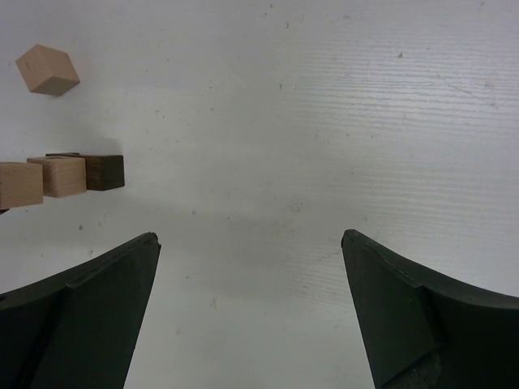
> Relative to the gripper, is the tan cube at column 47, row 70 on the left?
yes
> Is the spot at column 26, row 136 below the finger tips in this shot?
no
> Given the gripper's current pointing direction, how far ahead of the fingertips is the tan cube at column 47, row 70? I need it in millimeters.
approximately 170 mm
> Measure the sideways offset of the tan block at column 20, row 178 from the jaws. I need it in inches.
left: 6.3 in
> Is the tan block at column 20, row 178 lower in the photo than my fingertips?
no
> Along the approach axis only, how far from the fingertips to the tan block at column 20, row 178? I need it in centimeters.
approximately 6.9 cm
